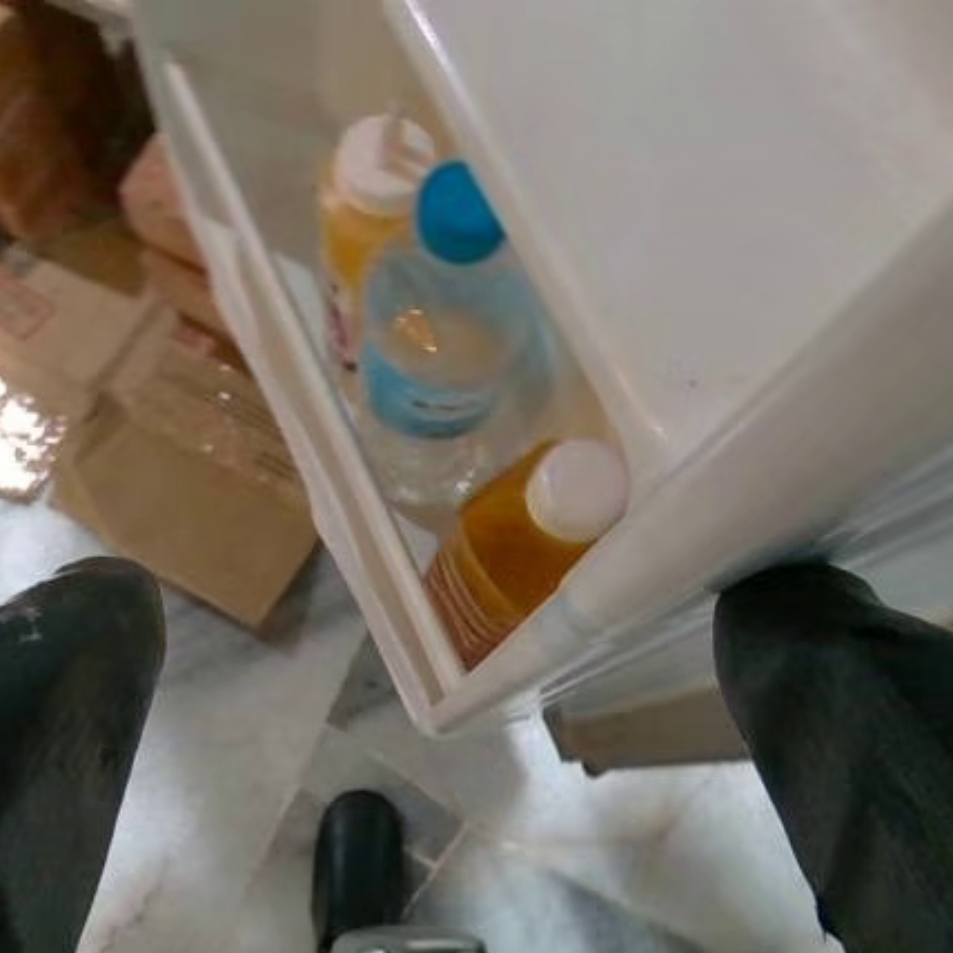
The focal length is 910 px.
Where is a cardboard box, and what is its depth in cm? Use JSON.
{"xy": [177, 468], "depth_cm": 75.2}
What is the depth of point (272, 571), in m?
0.72
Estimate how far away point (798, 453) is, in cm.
7.2
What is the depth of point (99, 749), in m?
0.08
